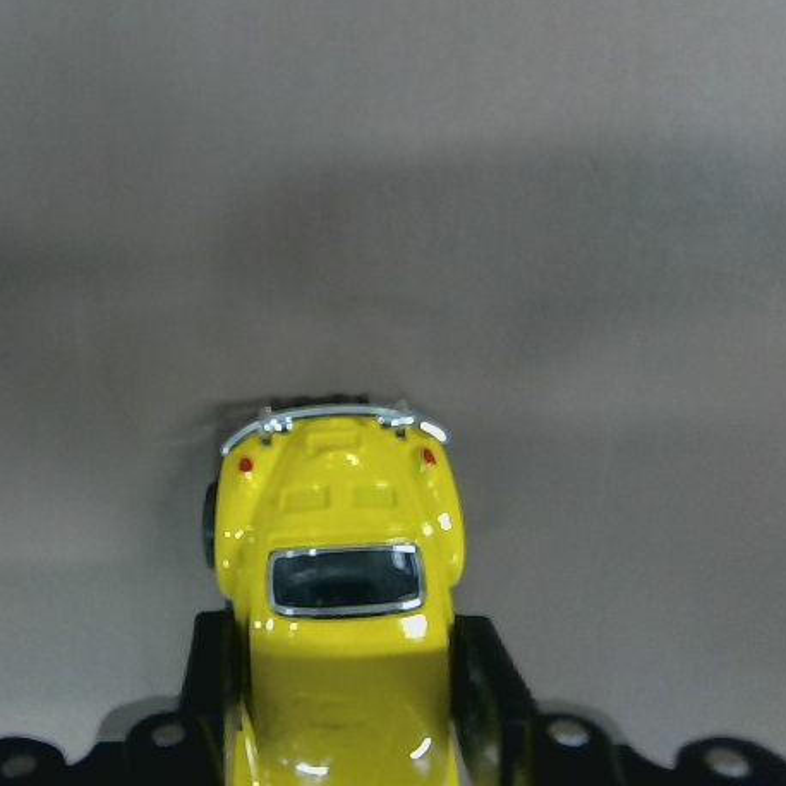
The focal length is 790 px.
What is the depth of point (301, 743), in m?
0.131
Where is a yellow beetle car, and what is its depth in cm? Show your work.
Position in the image: (333, 507)
Edge pixels: (225, 594), (450, 594)
Apparent size = 450 - 225 = 225 px
True size ≈ 3.9 cm
Depth = focal length * true size / apparent size = 790 * 3.9 / 225 = 13.7 cm
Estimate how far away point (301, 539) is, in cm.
13.5
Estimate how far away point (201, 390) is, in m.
0.154
